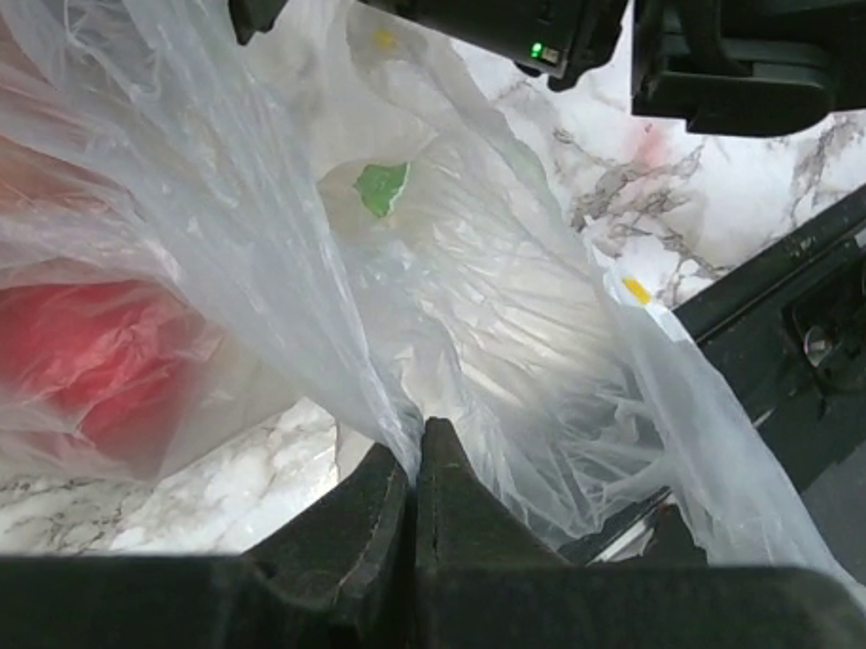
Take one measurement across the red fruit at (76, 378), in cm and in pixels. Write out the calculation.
Actual span ≈ 6.7 cm
Endpoints: (59, 454), (99, 285)
Span in the image = sqrt((99 - 59)^2 + (454 - 285)^2) = 174 px
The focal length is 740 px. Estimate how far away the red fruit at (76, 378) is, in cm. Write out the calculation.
Depth = focal length * actual span / span in the image = 740 * 6.7 / 174 = 28.5 cm
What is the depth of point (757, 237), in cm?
50.0
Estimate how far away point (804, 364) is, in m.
0.502
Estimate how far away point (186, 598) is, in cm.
3.2
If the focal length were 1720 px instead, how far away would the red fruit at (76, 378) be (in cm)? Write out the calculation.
Depth = focal length * actual span / span in the image = 1720 * 6.7 / 174 = 66.2 cm
